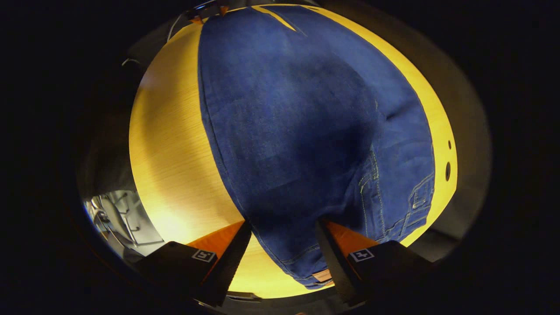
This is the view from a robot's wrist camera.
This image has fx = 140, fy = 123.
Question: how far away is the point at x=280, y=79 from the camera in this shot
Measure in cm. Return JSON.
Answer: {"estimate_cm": 12.8}

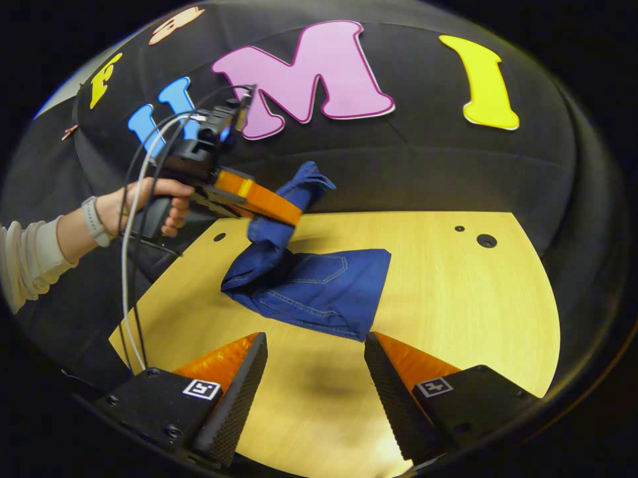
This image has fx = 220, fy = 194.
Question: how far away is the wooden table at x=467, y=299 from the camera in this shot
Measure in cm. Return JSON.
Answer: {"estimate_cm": 31.0}

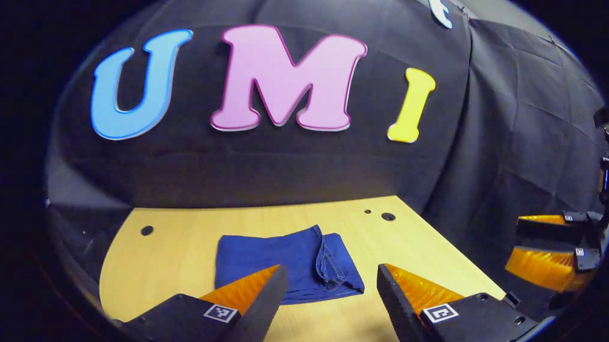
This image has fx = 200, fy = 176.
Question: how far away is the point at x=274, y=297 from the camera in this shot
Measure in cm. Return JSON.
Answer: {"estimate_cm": 10.1}

